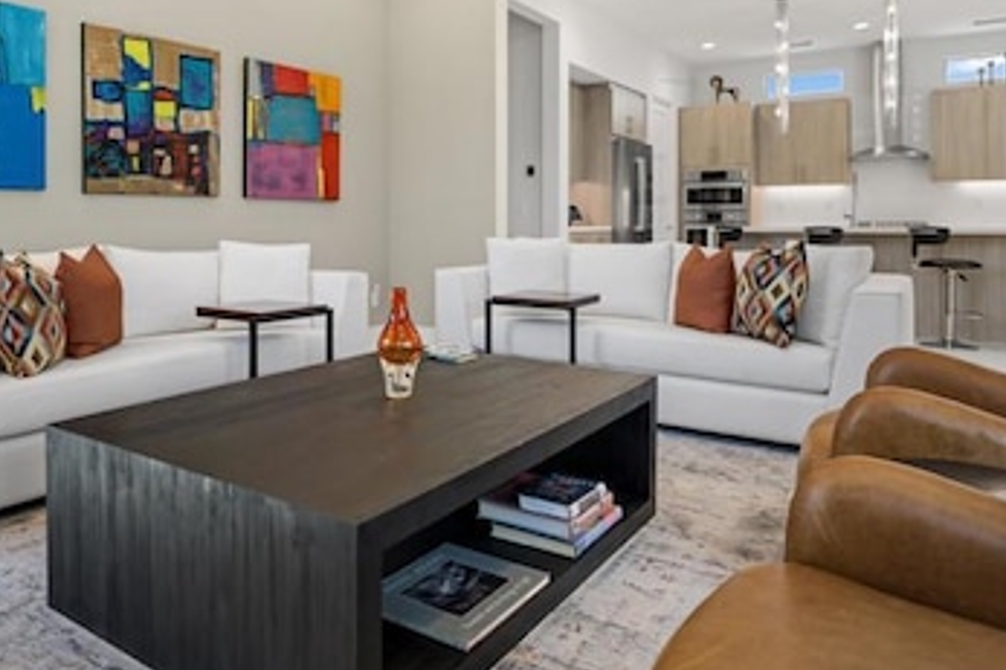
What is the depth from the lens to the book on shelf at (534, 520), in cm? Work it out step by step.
Opposite edges: (478, 515), (616, 509)
Real size across the view: about 38.1 cm
Apparent size = sqrt((616 - 478)^2 + (515 - 509)^2) = 138 px
Focal length: about 810 px
Distance = focal length * real size / apparent size = 810 * 38.1 / 138 = 223.6 cm
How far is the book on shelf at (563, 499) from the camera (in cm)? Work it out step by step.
Opposite edges: (520, 483), (606, 497)
Real size across the view: about 23.8 cm
Apparent size = sqrt((606 - 520)^2 + (497 - 483)^2) = 87 px
Distance = focal length * real size / apparent size = 810 * 23.8 / 87 = 221.6 cm
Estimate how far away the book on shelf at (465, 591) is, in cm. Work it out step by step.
Opposite edges: (382, 618), (549, 575)
Real size across the view: about 40.4 cm
Apparent size = sqrt((549 - 382)^2 + (618 - 575)^2) = 172 px
Distance = focal length * real size / apparent size = 810 * 40.4 / 172 = 190.3 cm
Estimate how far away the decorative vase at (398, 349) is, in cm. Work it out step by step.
Opposite edges: (400, 287), (400, 399)
Real size across the view: about 33.3 cm
Apparent size = 399 - 287 = 112 px
Distance = focal length * real size / apparent size = 810 * 33.3 / 112 = 240.8 cm
